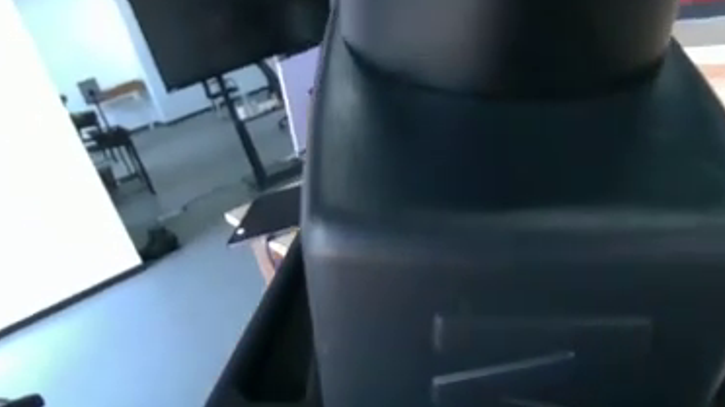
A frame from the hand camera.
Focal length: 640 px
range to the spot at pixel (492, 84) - 5.8 cm
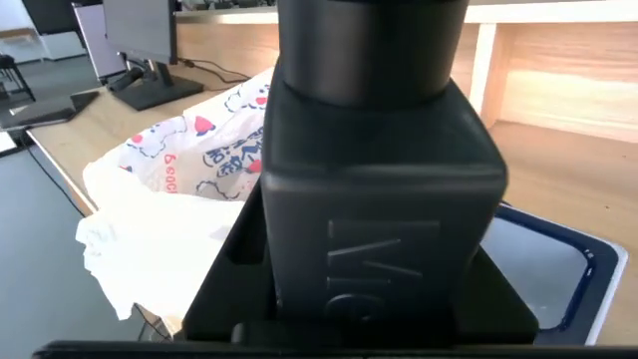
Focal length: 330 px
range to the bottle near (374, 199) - 5.0 cm
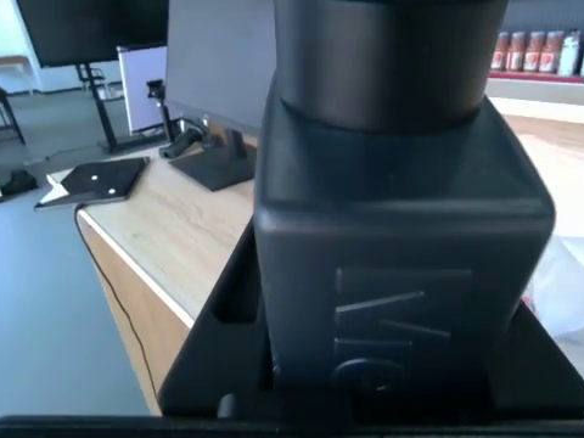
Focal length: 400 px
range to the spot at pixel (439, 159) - 5.5 cm
